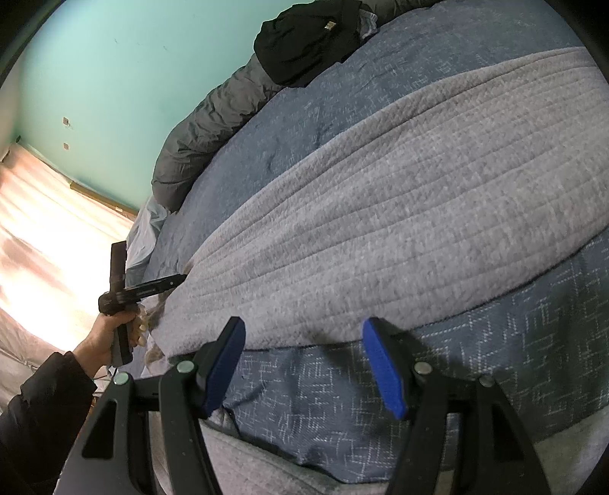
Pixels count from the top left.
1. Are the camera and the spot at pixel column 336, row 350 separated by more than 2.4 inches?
yes
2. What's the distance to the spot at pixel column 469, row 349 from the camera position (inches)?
approx. 3.2 inches
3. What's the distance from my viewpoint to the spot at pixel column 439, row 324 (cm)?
approx. 9.9 centimeters
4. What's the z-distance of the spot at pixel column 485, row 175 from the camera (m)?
approx. 0.088 meters
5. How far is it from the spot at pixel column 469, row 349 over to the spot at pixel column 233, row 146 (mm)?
approx. 746 millimeters
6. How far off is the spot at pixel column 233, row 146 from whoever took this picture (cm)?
approx. 64.5 centimeters
